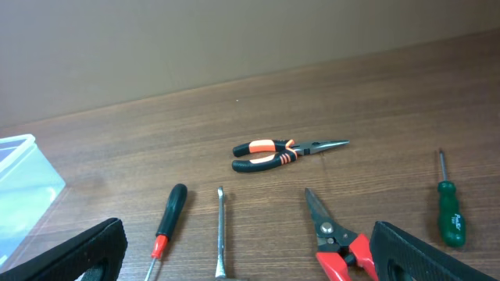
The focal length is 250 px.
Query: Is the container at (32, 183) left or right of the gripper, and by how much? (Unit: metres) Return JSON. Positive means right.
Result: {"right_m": -0.309}
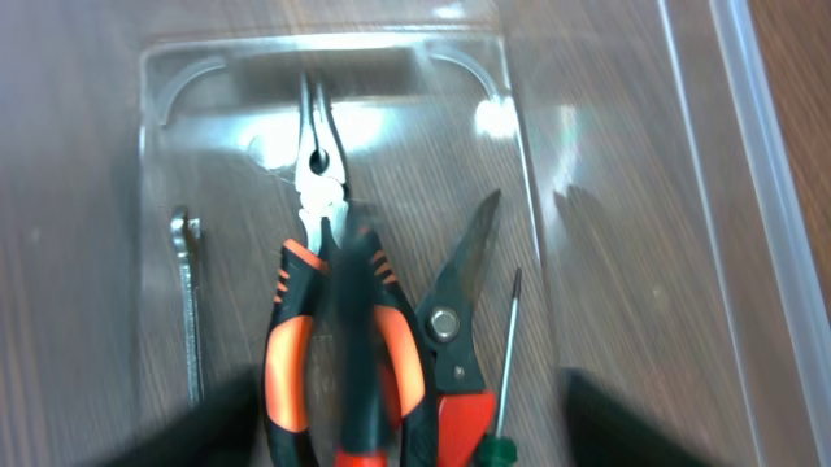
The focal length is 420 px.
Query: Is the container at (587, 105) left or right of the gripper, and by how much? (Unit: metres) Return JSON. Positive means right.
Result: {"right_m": 0.081}
